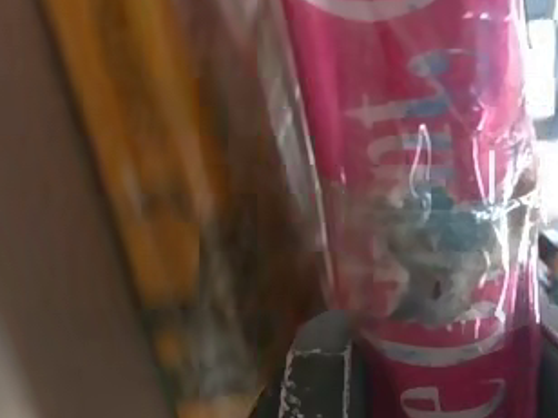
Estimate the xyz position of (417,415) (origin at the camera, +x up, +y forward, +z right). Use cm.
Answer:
(-2.2, 7.5, 1.5)

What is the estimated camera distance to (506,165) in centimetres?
6.8

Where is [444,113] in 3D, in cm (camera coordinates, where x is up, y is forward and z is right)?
(0.9, 6.6, 1.5)

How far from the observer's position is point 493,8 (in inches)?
2.57

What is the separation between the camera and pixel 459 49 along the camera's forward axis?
0.065 meters

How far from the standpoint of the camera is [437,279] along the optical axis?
70 millimetres

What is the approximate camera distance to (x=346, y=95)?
2.66 inches

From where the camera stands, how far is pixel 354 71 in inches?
2.64

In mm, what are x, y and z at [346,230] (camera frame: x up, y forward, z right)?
(-2, 71, 7)

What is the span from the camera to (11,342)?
0.114 m

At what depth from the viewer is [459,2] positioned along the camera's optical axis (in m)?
0.065

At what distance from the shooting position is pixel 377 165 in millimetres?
68
